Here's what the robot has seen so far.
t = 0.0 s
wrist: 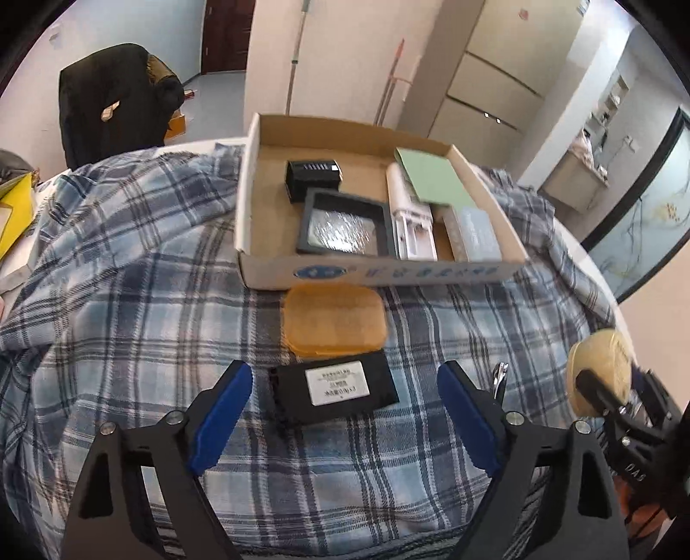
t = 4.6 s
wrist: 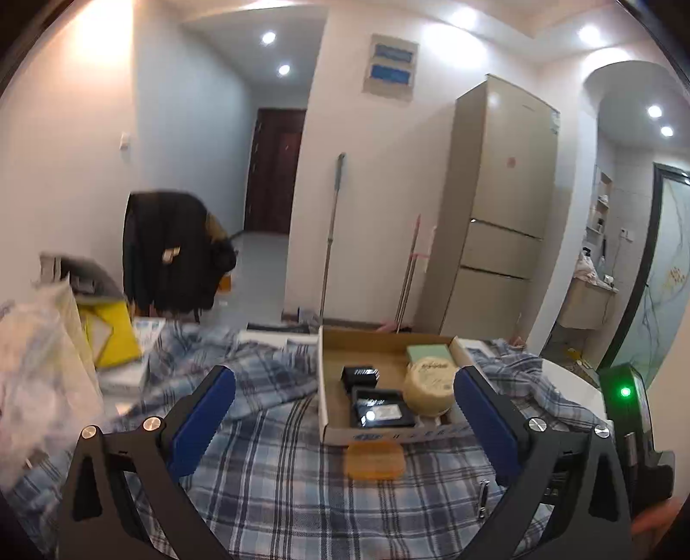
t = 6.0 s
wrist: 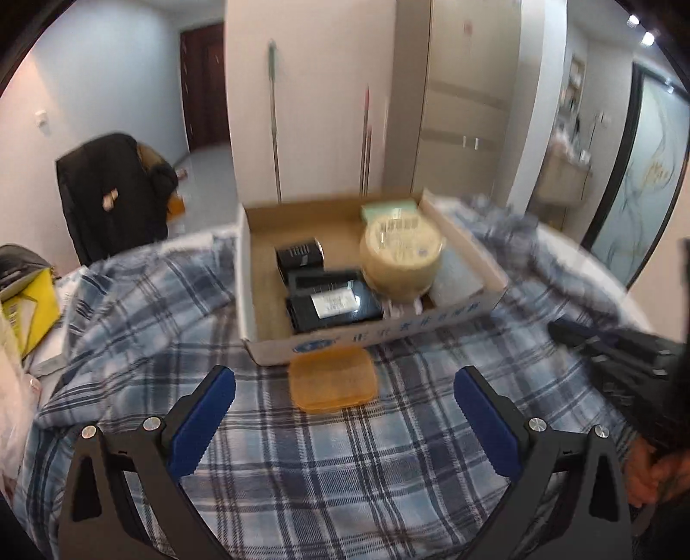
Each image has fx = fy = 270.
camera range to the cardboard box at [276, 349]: 17.7 centimetres
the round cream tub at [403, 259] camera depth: 19.9 centimetres
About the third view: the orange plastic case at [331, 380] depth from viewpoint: 17.6 centimetres
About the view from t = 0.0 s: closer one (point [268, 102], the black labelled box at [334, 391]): the black labelled box at [334, 391]
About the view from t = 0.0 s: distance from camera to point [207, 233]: 17.6 centimetres
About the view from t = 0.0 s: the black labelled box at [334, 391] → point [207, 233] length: 14.3 centimetres
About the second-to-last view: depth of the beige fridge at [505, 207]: 111.8 centimetres
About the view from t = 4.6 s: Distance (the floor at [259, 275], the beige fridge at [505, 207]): 223.9 centimetres
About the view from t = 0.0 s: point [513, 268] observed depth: 20.4 centimetres
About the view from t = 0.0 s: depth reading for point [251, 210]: 19.3 centimetres
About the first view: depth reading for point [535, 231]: 26.1 centimetres
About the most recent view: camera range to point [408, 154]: 119.1 centimetres
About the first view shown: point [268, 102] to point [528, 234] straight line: 151.8 centimetres
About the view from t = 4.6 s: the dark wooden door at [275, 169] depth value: 379.2 centimetres
